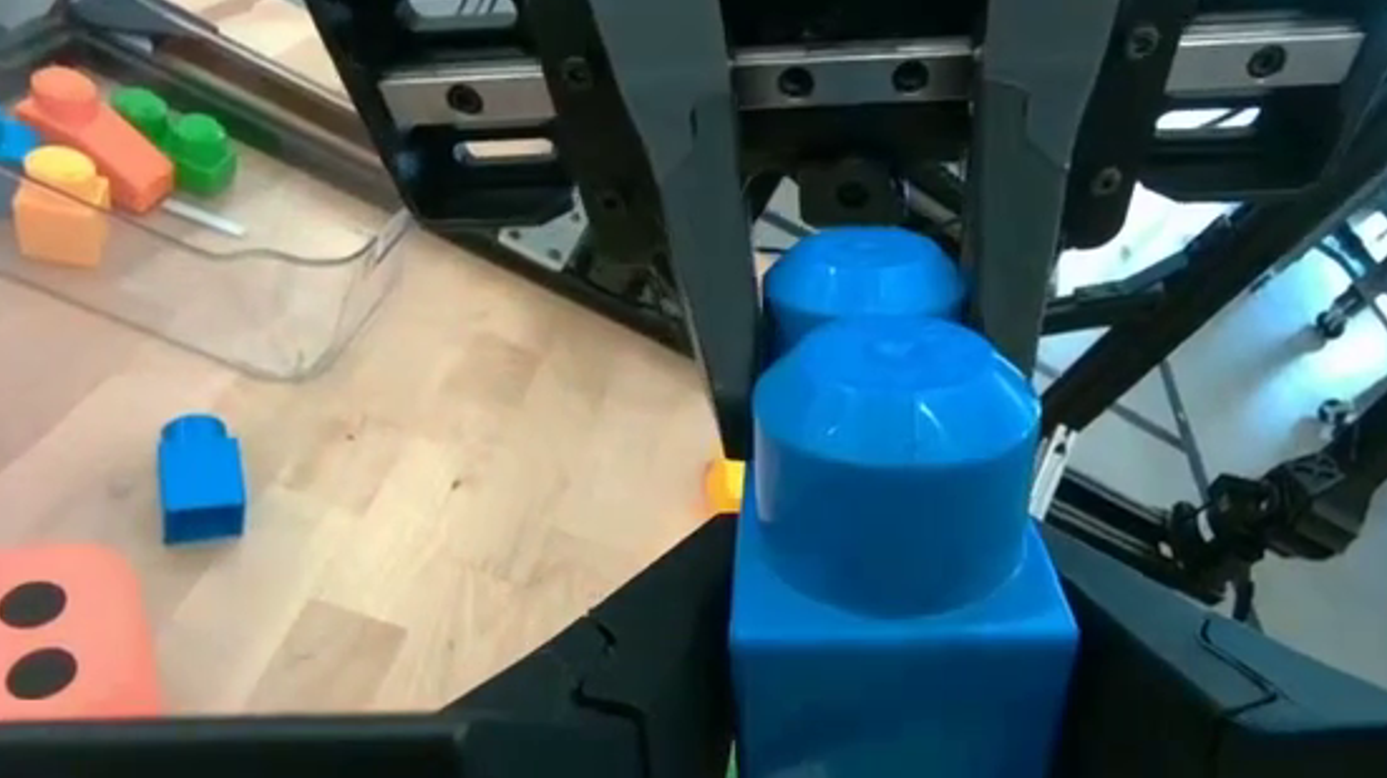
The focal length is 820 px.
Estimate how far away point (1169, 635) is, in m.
0.069
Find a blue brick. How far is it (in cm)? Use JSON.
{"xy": [202, 454], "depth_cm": 37.9}
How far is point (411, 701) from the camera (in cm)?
38.6
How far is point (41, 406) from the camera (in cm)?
38.7
